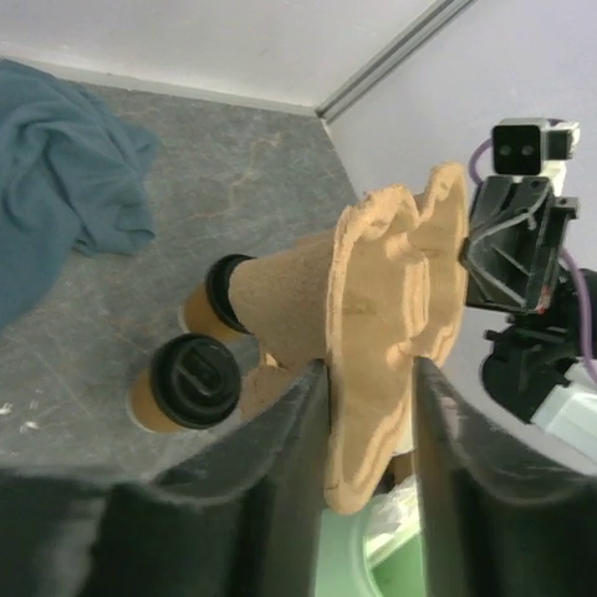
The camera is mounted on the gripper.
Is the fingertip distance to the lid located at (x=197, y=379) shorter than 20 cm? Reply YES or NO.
NO
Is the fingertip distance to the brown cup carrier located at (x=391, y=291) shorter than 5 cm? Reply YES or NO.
NO
